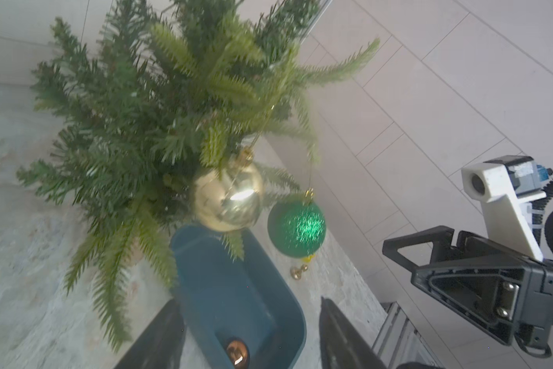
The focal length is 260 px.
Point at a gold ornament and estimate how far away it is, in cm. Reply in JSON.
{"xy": [227, 191], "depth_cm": 19.0}
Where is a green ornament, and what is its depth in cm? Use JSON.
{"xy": [295, 219], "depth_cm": 24.6}
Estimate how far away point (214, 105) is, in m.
0.195
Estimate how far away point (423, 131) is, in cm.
63.8
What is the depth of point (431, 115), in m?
0.624
